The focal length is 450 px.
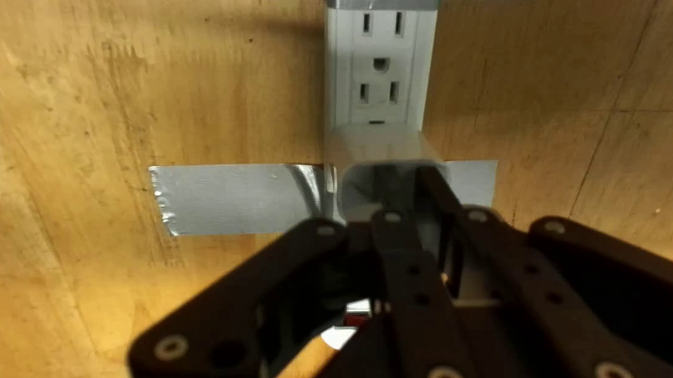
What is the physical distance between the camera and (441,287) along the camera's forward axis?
91 millimetres

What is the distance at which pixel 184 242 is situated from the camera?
26.8cm

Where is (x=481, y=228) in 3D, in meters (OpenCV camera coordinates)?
(0.039, 0.011, 0.123)

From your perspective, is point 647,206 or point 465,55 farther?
point 647,206

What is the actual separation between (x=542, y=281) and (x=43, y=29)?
219 mm

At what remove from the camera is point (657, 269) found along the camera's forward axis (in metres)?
0.10

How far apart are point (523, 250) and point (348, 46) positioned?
11.1 centimetres

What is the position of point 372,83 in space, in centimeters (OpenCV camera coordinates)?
(1.5, -4.5, 18.9)

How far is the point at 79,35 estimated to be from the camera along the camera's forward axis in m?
0.20

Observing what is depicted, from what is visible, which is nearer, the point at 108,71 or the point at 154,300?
the point at 108,71

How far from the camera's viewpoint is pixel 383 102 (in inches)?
7.67

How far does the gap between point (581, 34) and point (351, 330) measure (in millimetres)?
200

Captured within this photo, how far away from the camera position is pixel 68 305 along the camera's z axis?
29.0cm

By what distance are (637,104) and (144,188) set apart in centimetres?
26.5

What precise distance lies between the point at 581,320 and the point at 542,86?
6.89 inches

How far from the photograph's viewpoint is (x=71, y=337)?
0.31m

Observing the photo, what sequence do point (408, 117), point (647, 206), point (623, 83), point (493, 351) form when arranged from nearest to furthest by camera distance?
point (493, 351), point (408, 117), point (623, 83), point (647, 206)

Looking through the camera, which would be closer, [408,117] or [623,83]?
[408,117]

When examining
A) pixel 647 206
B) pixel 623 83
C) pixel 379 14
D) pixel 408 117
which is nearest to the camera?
pixel 379 14

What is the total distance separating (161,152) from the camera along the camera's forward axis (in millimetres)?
234

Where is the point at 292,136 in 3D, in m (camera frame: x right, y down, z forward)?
(-0.023, -0.027, 0.233)

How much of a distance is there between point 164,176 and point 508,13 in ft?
0.62

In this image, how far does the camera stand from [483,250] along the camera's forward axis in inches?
4.28
